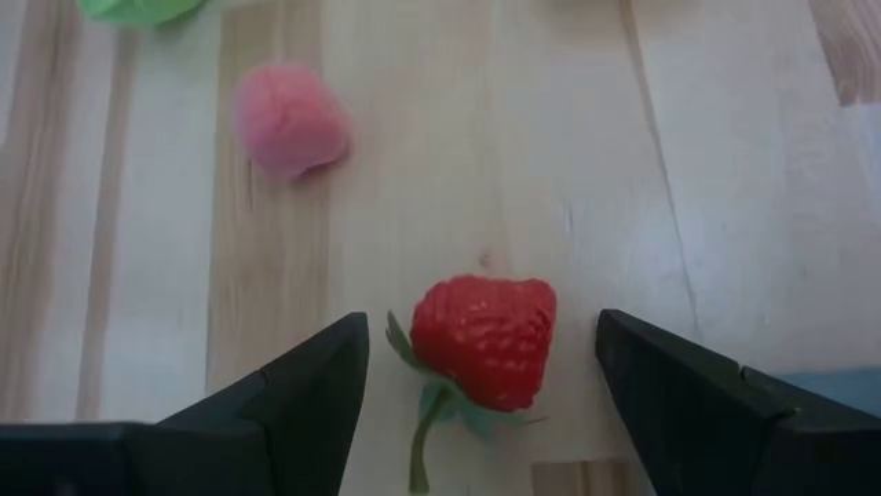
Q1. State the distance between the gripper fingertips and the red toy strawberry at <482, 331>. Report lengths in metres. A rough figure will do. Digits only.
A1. 0.02

